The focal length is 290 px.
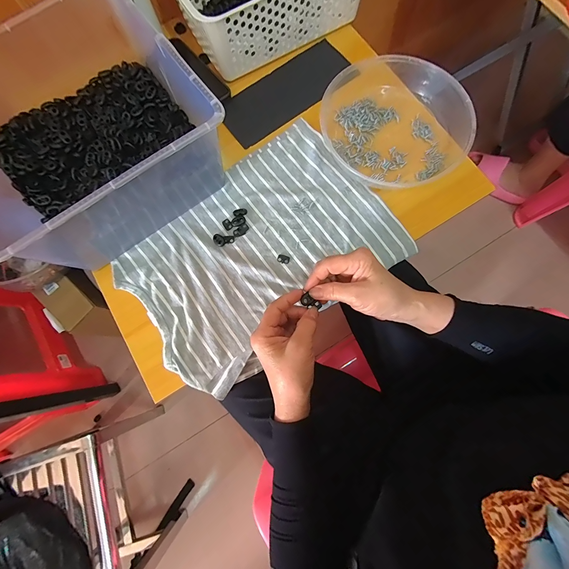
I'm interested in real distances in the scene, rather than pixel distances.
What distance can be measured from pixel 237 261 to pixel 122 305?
7.36 inches

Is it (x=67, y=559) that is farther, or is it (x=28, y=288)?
(x=28, y=288)

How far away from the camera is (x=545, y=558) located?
0.459ft

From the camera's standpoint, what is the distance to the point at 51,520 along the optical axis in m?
0.538

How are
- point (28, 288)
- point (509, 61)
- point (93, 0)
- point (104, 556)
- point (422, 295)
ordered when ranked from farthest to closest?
point (509, 61), point (28, 288), point (104, 556), point (93, 0), point (422, 295)

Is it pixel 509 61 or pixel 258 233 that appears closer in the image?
pixel 258 233

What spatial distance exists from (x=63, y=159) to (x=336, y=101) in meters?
0.433

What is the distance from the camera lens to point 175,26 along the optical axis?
552 millimetres

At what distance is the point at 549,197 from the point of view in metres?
0.883

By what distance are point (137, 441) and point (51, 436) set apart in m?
0.394

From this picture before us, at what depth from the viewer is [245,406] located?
1.434 feet

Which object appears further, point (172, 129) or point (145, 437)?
point (145, 437)

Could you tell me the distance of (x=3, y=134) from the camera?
43.1cm

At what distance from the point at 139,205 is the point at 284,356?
334 millimetres

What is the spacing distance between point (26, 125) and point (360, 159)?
0.502 metres

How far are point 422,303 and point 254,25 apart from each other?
0.473 meters

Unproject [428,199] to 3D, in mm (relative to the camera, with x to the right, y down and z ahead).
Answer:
(218, -128, 444)

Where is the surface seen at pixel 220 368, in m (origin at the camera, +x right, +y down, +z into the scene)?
(-0.090, 0.118, 0.412)

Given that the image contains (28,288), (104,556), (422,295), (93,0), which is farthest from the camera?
(28,288)

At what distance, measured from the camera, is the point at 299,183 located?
0.468m

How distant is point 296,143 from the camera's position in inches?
18.99

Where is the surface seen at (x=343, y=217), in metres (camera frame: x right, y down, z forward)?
(0.091, -0.104, 0.452)

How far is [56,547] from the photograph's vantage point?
1.781 ft
